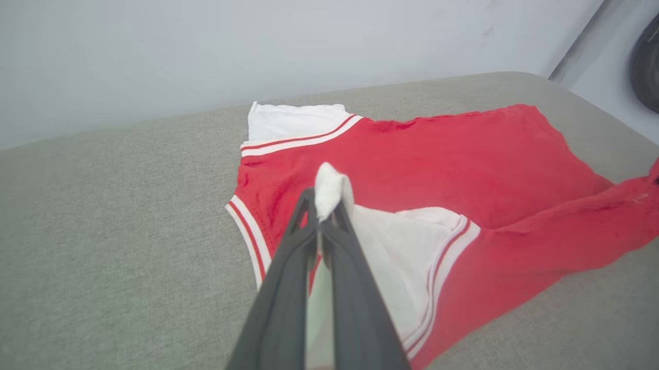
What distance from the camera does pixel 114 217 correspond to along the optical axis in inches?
9.06

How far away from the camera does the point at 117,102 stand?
0.463 meters

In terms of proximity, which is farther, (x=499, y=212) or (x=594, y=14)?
(x=594, y=14)

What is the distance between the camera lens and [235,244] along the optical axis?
0.717 feet

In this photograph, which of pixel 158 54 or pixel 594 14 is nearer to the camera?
pixel 158 54

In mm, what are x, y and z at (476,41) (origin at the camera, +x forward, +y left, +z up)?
(691, -413, 382)

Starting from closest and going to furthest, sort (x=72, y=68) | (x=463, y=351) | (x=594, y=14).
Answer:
(x=463, y=351), (x=72, y=68), (x=594, y=14)

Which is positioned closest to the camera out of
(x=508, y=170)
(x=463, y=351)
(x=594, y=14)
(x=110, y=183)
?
(x=463, y=351)

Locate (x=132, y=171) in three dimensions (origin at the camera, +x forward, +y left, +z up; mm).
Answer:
(271, 218, 6)

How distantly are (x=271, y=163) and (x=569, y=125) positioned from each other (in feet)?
1.602

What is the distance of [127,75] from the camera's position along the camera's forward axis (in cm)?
44.1

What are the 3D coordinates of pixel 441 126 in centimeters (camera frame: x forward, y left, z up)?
(35.8, -16.1, 7.3)

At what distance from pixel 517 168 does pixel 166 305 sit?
1.293 feet

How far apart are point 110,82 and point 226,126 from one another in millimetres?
293

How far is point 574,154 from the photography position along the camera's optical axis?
13.78 inches

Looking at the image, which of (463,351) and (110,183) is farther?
(110,183)

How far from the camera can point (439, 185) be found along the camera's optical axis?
11.06 inches

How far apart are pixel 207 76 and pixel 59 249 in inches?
15.41

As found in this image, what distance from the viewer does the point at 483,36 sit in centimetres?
68.5

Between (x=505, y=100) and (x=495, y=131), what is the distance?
0.405 ft

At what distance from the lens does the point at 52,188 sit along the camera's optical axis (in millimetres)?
251

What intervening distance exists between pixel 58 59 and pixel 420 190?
23.44 inches

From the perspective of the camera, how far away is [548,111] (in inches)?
16.83
